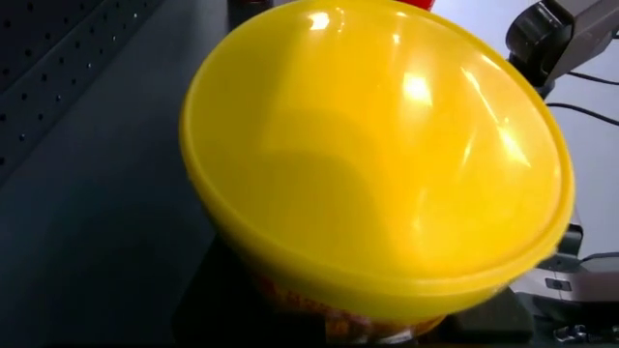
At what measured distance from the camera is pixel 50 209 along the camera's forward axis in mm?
250

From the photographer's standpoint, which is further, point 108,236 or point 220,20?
point 220,20

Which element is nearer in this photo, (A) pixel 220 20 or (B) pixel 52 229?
(B) pixel 52 229

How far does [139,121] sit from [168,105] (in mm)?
33

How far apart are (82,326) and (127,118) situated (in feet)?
0.62

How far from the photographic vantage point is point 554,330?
36.1cm

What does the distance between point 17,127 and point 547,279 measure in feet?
1.84

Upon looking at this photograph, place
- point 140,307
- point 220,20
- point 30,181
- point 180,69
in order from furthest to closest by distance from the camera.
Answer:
point 220,20, point 180,69, point 30,181, point 140,307

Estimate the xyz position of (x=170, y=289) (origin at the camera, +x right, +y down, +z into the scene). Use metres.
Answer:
(-0.100, 0.080, 0.230)

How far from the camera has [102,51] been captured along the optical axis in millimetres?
346

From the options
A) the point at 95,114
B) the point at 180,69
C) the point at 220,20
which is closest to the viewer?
the point at 95,114

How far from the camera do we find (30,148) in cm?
27.7

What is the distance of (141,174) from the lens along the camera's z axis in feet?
0.91

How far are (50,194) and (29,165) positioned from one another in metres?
0.04

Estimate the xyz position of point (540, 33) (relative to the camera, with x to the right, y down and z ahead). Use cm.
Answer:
(28.5, -18.1, 38.8)

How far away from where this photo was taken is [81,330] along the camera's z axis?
0.21 metres

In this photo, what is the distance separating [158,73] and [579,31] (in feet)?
1.59

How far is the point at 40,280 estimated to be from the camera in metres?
0.22

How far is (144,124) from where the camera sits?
310 millimetres

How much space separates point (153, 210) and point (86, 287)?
6.9cm

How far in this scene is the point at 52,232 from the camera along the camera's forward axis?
24.0 cm

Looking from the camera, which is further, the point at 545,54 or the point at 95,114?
the point at 545,54

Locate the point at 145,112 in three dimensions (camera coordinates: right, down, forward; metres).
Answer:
(-0.165, -0.068, 0.320)
